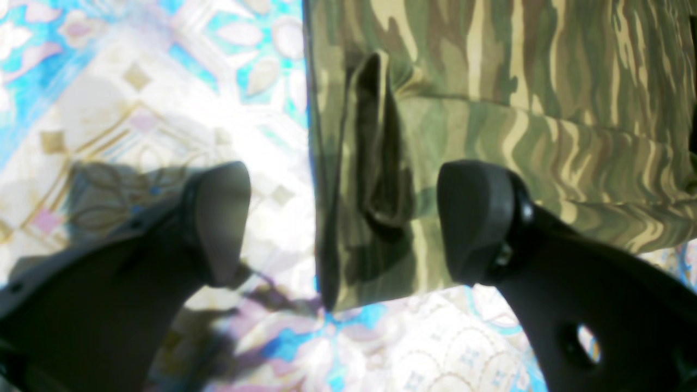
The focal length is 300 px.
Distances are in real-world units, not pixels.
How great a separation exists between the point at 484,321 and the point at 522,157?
0.317ft

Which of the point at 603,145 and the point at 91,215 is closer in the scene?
the point at 91,215

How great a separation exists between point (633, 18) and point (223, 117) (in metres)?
0.312

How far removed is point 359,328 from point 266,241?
6.1 cm

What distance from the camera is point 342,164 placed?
0.129 metres

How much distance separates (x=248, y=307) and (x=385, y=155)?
8.3cm

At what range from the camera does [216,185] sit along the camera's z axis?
3.04 inches

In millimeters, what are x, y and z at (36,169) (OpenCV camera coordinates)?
(-102, -10, 93)

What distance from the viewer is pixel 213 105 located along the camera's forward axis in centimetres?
11.2

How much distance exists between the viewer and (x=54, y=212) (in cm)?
9.4

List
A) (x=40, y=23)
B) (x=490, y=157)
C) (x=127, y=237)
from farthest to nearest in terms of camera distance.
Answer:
(x=490, y=157)
(x=40, y=23)
(x=127, y=237)

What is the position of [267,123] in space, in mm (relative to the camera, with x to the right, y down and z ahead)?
(-35, -30, 119)

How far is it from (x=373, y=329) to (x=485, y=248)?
88 millimetres

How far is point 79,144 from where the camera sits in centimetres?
9.7

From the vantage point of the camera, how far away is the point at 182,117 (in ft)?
0.354

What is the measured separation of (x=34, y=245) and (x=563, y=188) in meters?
0.246

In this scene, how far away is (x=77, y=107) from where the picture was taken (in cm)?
9.7

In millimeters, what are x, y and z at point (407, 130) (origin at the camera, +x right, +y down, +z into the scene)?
(22, -29, 126)

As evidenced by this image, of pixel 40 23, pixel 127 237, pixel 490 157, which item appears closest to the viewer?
pixel 127 237

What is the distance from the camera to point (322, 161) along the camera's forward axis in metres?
0.127

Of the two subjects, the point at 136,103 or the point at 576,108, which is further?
the point at 576,108

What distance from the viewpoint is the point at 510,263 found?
0.074 m

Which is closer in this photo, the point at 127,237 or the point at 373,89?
the point at 127,237
